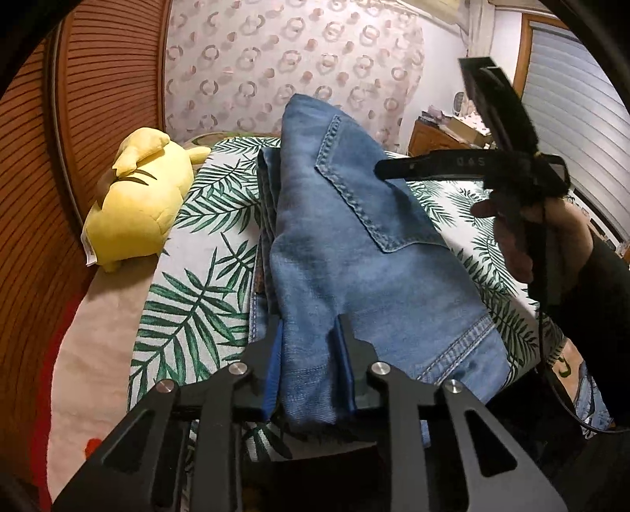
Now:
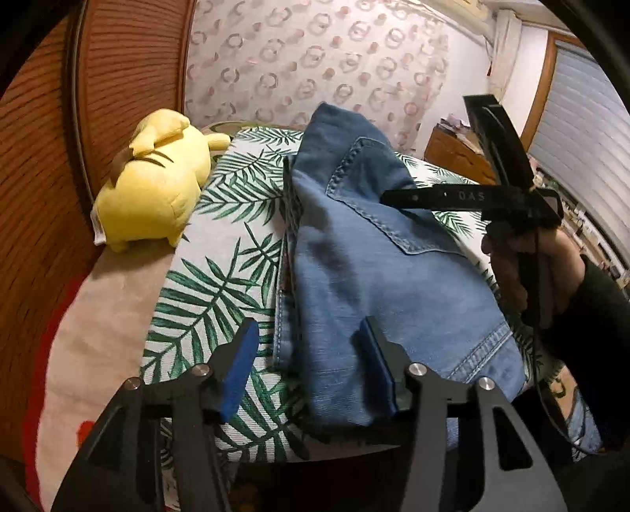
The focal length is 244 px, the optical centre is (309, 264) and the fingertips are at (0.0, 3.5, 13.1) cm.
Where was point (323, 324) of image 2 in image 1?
[298, 323]
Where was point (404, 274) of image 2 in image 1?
[380, 270]
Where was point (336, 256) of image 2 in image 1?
[312, 252]
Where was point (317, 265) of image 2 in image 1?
[294, 261]
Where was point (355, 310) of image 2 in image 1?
[329, 308]
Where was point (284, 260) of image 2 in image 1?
[259, 263]
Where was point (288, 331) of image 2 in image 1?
[262, 332]
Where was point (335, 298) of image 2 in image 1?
[310, 295]
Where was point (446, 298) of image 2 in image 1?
[423, 293]
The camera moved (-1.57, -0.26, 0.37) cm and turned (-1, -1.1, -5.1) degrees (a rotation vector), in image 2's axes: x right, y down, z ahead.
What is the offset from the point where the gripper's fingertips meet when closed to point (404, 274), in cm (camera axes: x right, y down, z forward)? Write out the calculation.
In image 1: (380, 270)
Lens distortion: too large to triangulate
Depth by eye ~ 14.4 cm
Right of the camera ~ 6.0 cm
Down from the camera ~ 0.6 cm
From the fingertips = (right, down, depth) - fingertips = (6.0, 0.6, 14.4) - (0.0, 3.5, 13.1) = (6.0, -2.9, 1.3) cm
Would closing now pinch that exact spot? no
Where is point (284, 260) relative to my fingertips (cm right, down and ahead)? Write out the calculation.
In image 1: (259, 263)
Lens distortion: small
Without the rotation = (259, 263) rotated by (1, 1.1, 5.1) degrees = (264, 255)
Shift in x = 264 - 284 = -20 px
Pixels from centre = 264 - 309 = -45 px
Depth = (focal length * move right - pixels from centre * move ahead) / shift = (244 * (-1.57) - (-45) * 0.37) / (-20) = (-383.08 - (-16.65)) / (-20) = -366.43 / (-20) = 18.3 cm
Right of the camera = (x - centre x) * depth / focal length = (284 - 309) * 18.3 / 244 = -1.9 cm
Down from the camera = (y - centre y) * depth / focal length = (260 - 264) * 18.3 / 244 = -0.3 cm
From the fingertips = (right, down, depth) - fingertips = (-1.9, -0.3, 18.3) - (0.0, 3.5, 13.1) = (-1.9, -3.8, 5.2) cm
Would closing now pinch that exact spot? no
